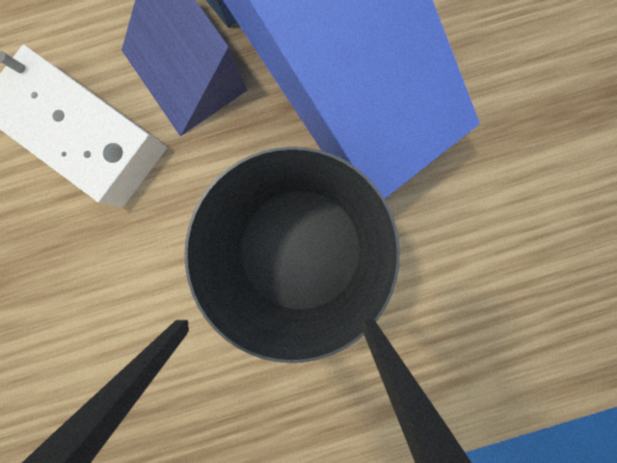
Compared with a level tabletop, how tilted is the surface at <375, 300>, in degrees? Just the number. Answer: 88
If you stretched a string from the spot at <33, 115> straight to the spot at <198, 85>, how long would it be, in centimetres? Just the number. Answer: 13.0
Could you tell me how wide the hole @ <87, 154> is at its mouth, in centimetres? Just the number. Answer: 0.6
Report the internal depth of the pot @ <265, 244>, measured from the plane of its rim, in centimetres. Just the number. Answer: 8.6
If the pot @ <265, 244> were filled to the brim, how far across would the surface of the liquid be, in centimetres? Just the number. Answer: 10.4
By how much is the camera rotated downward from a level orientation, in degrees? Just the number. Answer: 87
